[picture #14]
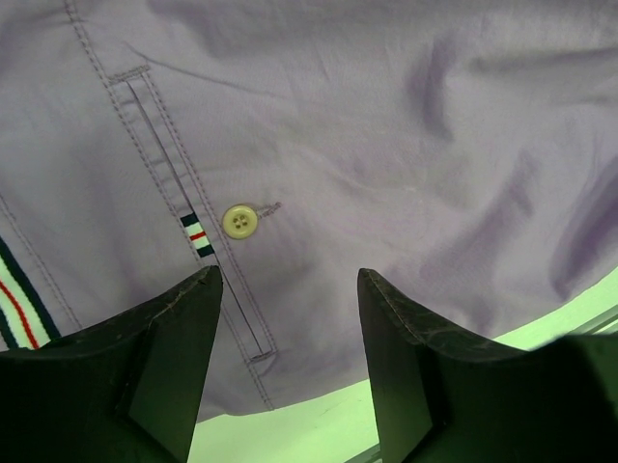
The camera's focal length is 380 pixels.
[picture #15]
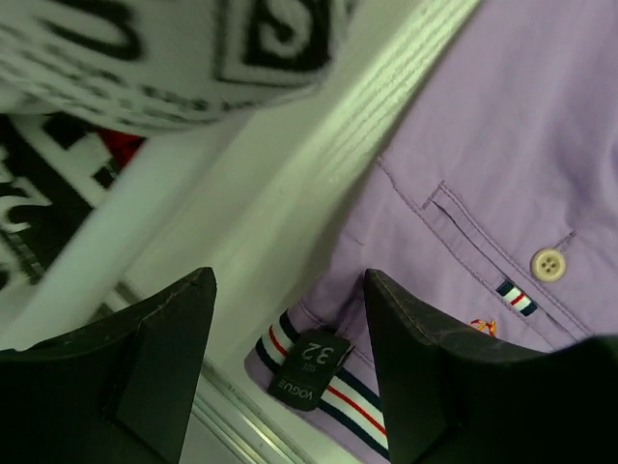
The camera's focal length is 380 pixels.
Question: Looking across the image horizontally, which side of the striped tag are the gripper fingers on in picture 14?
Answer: right

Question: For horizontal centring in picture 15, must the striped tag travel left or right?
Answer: left

